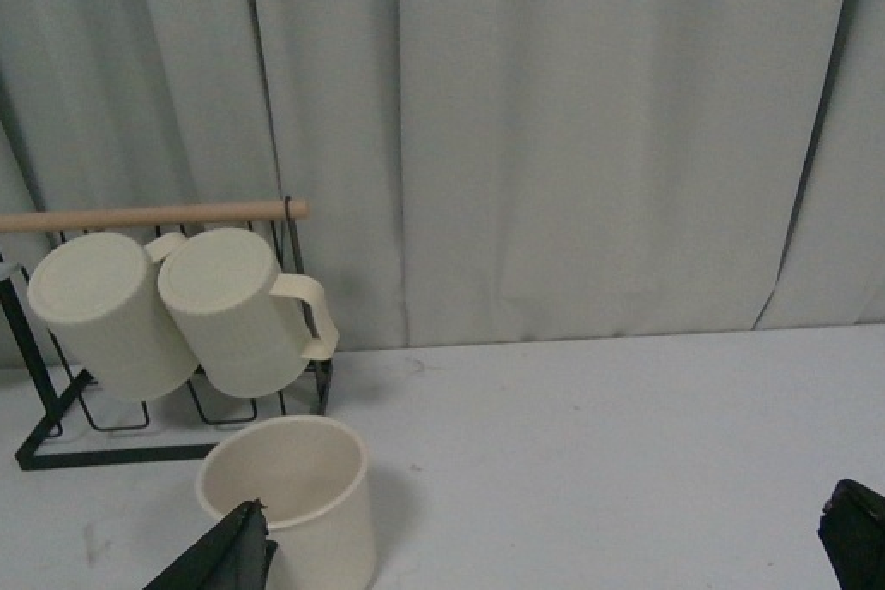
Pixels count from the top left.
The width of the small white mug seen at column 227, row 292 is 3.5 inches.
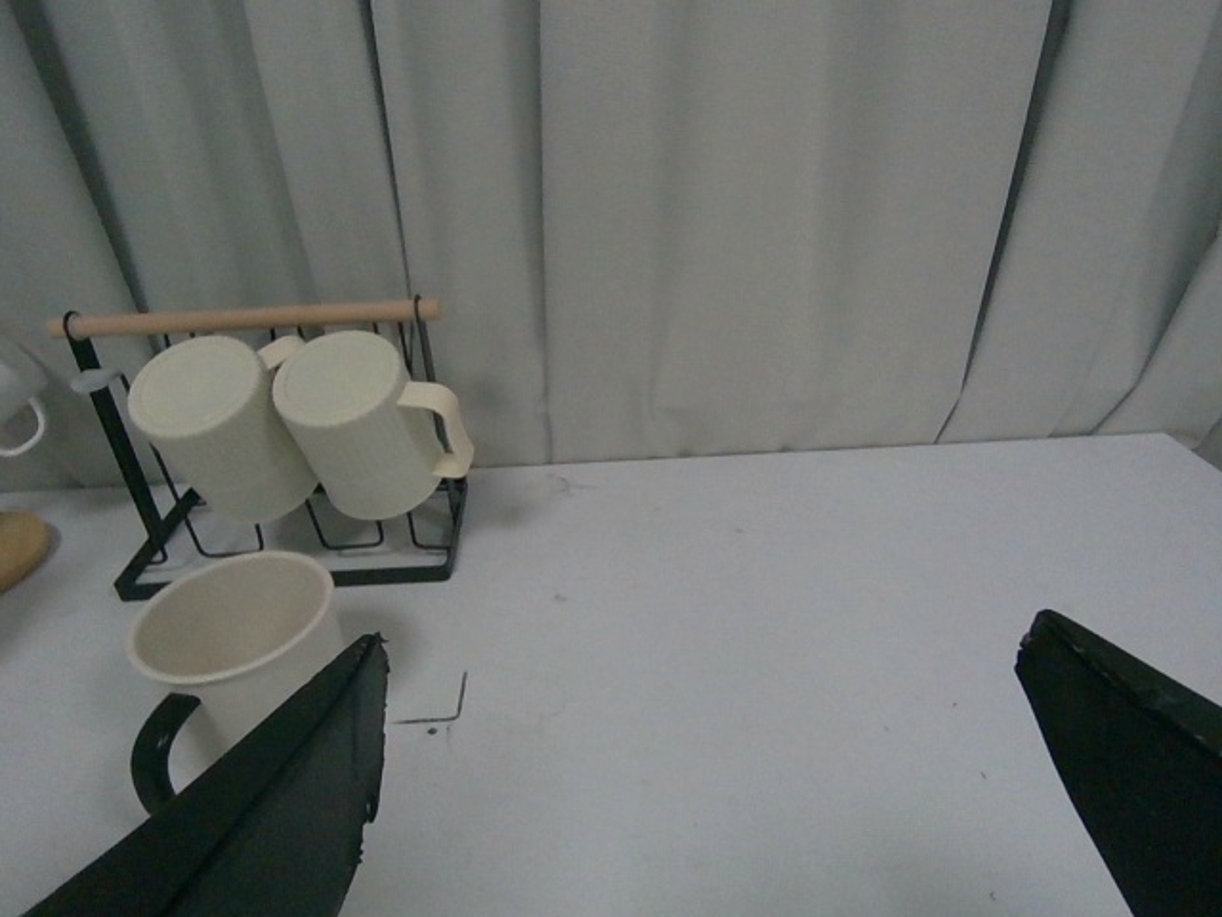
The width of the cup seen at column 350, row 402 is 3.5 inches.
